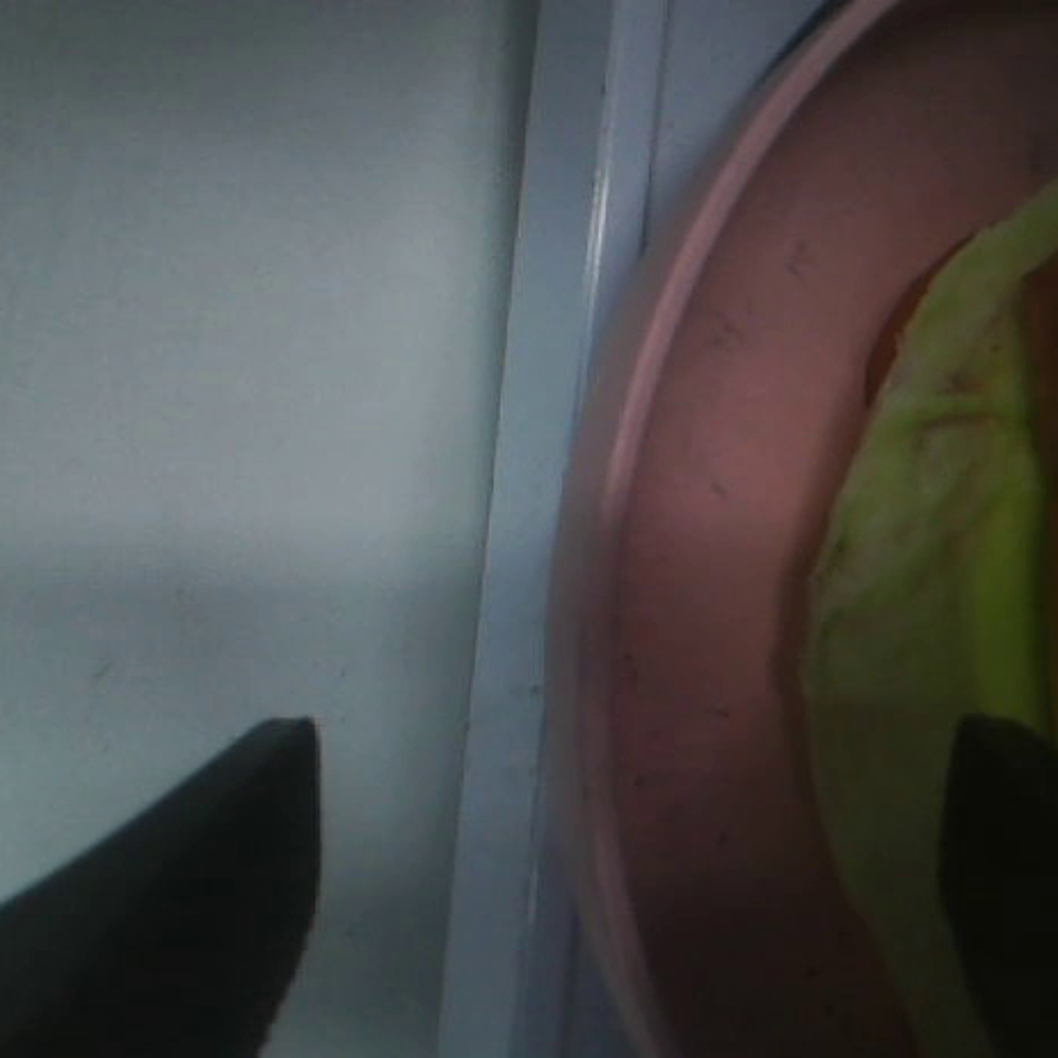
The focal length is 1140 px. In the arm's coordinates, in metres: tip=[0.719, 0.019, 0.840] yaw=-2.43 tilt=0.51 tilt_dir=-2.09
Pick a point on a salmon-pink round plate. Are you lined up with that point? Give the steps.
Salmon-pink round plate: at (919, 115)
Where the gripper would land: (383, 587)
Offset right in the image ~ 0.055 m
Offset up in the image ~ 0.075 m
Image right, in the arm's axes = (cos(yaw), sin(yaw)) = (cos(-2.43), sin(-2.43)) = (-0.757, -0.653)
Image up, in the arm's axes = (-sin(yaw), cos(yaw)) = (0.653, -0.757)
Move = offset right * image right + offset up * image up = 0.055 * (-0.757, -0.653) + 0.075 * (0.653, -0.757) = (0.007, -0.093) m
Goal = tip + move = (0.719, 0.019) + (0.007, -0.093) = (0.726, -0.074) m
Distance to move = sqrt(0.007**2 + (-0.093)**2) = 0.093 m
Lined up (within 0.02 m)? 0.093 >= 0.02, so no
